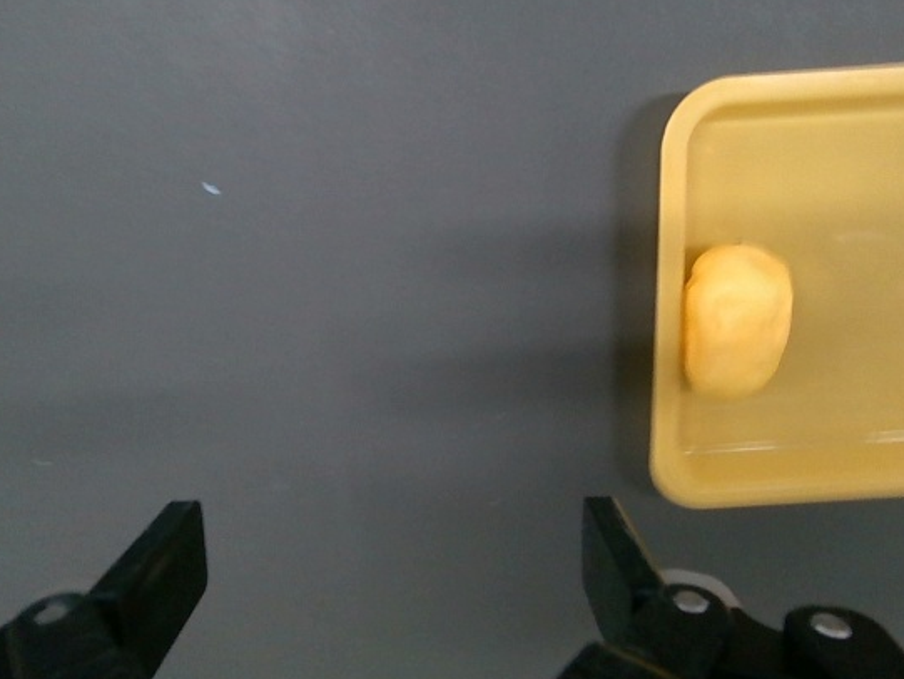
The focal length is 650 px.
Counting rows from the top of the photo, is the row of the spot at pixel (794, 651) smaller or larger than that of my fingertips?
larger
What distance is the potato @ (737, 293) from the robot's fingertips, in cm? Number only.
26.9
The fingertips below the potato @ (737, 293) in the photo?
yes
